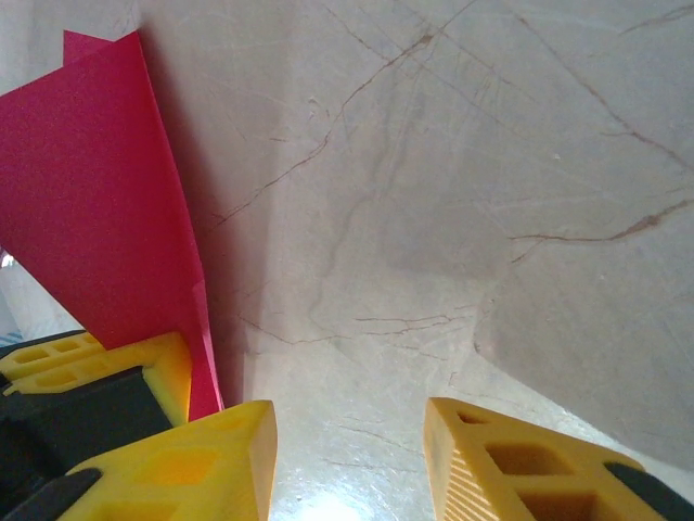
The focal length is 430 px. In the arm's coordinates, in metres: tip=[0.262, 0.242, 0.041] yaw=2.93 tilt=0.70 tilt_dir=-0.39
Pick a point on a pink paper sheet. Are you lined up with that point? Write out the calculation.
Pink paper sheet: pixel (94, 219)
Where the gripper would land if lowered straight down: (422, 360)
Gap right in the picture ≈ -0.115 m
Gap up in the picture ≈ 0.029 m
Picture right, in the arm's axes = (cos(yaw), sin(yaw)) = (cos(2.93), sin(2.93)) = (-0.978, 0.210)
Picture up, in the arm's axes = (-sin(yaw), cos(yaw)) = (-0.210, -0.978)
Move = gap right × picture right + gap up × picture up = -0.115 × (-0.978, 0.210) + 0.029 × (-0.210, -0.978) = (0.106, -0.053) m
Target = tip + move = (0.262, 0.242) + (0.106, -0.053) = (0.368, 0.189) m
Length of the move = √(0.106² + (-0.053)²) = 0.119 m
Lined up (within 0.02 m)? 0.119 ≥ 0.02, so no
